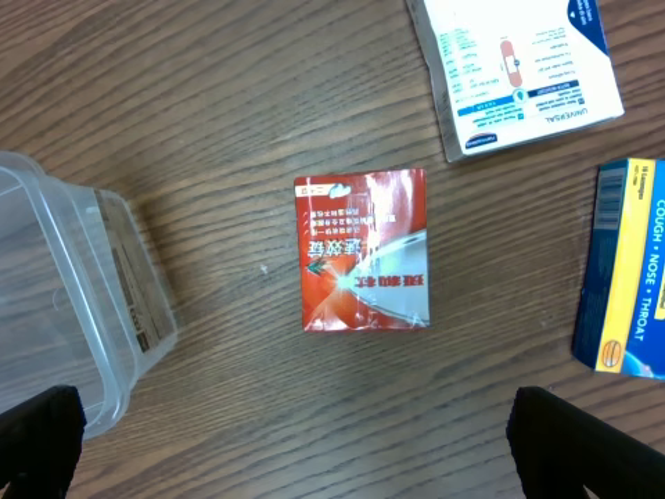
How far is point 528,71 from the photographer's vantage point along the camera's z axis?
0.231 meters

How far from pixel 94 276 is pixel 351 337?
154mm

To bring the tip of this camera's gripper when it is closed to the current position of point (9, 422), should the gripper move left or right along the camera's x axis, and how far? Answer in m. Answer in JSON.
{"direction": "left", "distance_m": 0.045}

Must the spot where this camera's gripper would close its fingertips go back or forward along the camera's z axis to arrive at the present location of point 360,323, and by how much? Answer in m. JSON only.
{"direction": "forward", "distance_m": 0.157}

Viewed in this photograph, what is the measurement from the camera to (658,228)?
9.48 inches

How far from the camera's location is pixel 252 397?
0.288 metres

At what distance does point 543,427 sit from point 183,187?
0.246 meters

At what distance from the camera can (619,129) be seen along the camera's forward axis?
0.267m

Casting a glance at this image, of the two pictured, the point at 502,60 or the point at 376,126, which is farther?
the point at 376,126

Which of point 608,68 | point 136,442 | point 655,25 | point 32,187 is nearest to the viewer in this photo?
point 32,187

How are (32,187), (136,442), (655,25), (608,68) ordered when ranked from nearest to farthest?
1. (32,187)
2. (608,68)
3. (655,25)
4. (136,442)

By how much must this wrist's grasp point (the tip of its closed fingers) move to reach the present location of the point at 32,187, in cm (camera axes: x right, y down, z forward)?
(-11.8, -6.1, 8.4)

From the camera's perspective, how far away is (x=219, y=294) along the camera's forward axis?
11.17 inches

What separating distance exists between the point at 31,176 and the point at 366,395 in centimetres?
22.0

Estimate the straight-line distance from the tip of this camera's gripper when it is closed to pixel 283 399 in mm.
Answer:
204

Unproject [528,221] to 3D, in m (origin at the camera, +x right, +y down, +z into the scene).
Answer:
(0.113, -0.017, 0.273)

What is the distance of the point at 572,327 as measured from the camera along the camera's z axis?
27.7 centimetres

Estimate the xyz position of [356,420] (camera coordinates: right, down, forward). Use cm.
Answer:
(1.5, 10.8, 28.7)

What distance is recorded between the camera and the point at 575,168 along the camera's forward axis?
0.884 feet

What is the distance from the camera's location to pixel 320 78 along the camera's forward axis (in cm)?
27.1

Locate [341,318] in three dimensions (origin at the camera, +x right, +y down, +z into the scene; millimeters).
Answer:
(4, 38, 251)

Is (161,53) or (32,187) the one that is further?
(161,53)

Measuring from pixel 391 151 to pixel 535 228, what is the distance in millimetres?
95

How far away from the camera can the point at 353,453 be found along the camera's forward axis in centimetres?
28.8

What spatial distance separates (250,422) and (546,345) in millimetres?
189

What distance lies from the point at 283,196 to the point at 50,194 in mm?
131
